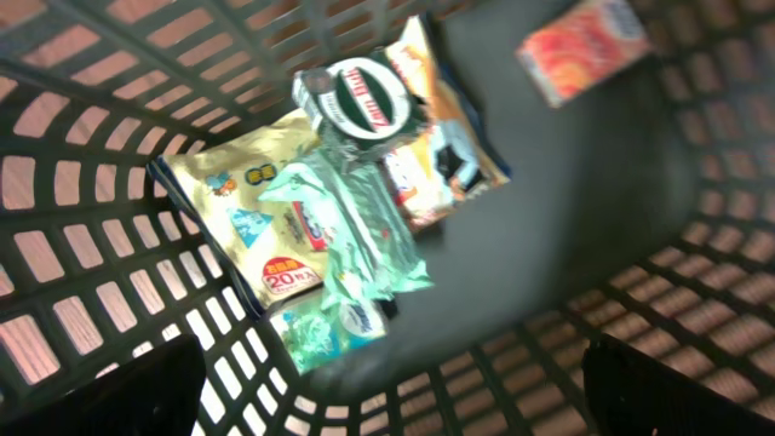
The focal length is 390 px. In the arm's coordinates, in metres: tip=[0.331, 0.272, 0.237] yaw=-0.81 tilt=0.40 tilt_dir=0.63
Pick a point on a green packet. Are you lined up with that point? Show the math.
Green packet: pixel (375, 268)
Where the gripper would land: (375, 260)
Error right in the image ≈ 0.000 m
Error up in the image ≈ -0.004 m
Image right, in the arm's axes = (cos(yaw), sin(yaw)) = (cos(-0.81), sin(-0.81)) = (0.689, -0.724)
Image up, in the arm's axes = (-sin(yaw), cos(yaw)) = (0.724, 0.689)
Move = error right × image right + error up × image up = 0.000 × (0.689, -0.724) + (-0.004) × (0.724, 0.689) = (-0.003, -0.003) m
New position = tip + move = (0.331, 0.272) + (-0.003, -0.003) = (0.328, 0.269) m
Length of the move = √((-0.003)² + (-0.003)²) = 0.004 m
Lined up (within 0.02 m)? 0.004 < 0.02, so yes
